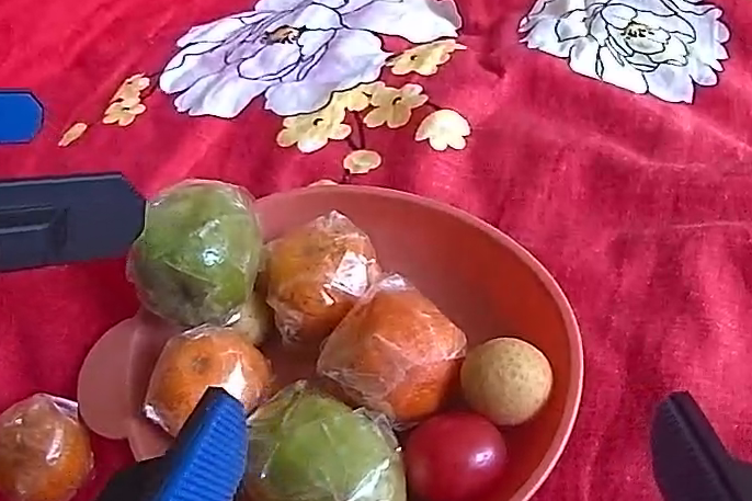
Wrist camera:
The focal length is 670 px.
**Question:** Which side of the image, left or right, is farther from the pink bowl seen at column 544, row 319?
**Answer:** left

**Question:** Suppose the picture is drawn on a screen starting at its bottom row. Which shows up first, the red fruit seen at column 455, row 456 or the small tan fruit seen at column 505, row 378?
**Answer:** the red fruit

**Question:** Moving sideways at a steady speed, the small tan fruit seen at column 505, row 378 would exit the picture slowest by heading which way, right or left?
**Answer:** left

